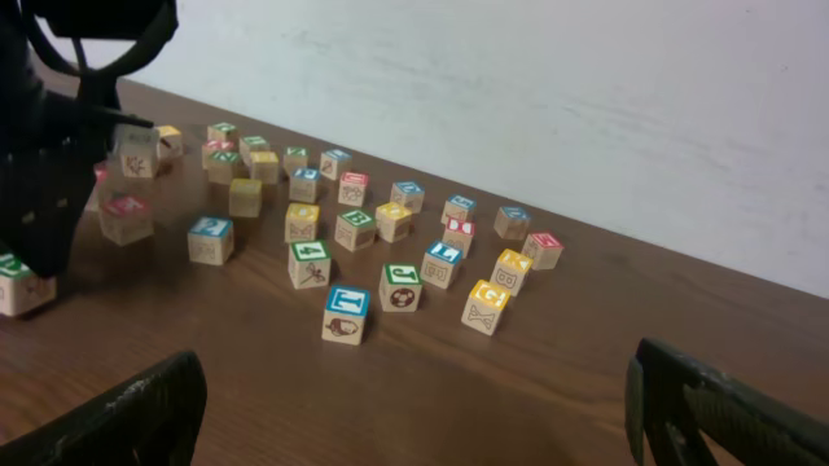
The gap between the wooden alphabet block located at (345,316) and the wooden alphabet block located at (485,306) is 8.8cm.
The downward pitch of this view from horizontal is 30°.
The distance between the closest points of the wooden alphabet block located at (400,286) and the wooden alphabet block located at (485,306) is 4.0cm.
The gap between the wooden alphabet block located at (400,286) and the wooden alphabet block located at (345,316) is 2.7cm.
